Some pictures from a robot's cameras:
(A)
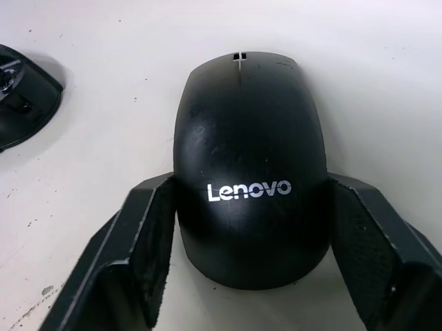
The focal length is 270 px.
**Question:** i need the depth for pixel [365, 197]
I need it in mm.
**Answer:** 69 mm.

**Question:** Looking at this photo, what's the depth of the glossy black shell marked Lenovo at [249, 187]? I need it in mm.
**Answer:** 84 mm.

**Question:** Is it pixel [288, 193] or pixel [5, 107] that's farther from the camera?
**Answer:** Pixel [5, 107].

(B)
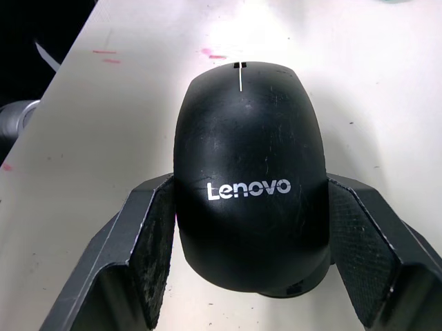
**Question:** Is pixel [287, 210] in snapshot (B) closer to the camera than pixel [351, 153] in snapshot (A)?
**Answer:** Yes.

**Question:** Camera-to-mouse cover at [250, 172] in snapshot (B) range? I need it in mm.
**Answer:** 84 mm.

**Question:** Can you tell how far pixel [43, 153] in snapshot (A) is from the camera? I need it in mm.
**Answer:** 138 mm.

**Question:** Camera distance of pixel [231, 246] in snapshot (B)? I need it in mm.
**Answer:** 81 mm.

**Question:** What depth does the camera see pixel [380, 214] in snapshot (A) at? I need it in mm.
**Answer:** 63 mm.

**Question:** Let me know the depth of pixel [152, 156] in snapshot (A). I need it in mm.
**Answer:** 120 mm.

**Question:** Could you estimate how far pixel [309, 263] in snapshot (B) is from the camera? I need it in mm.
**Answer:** 85 mm.

